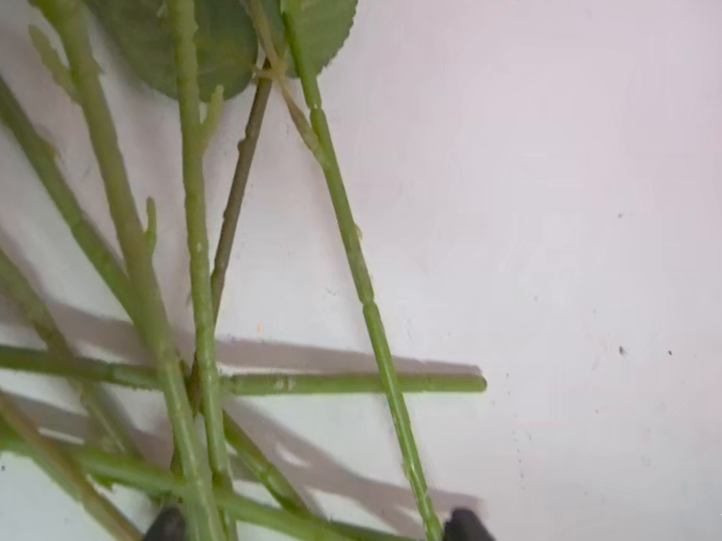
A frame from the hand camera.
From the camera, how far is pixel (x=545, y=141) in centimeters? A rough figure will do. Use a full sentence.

The camera is separated from pixel (x=545, y=141) by 26 cm.

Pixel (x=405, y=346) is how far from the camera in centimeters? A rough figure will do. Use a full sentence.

Relative to the camera, pixel (x=405, y=346) sits at a depth of 22 cm.

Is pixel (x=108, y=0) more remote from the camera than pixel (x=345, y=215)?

No.

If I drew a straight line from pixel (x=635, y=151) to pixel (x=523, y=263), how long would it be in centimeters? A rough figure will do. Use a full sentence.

Measured point to point, pixel (x=635, y=151) and pixel (x=523, y=263) are 9 cm apart.

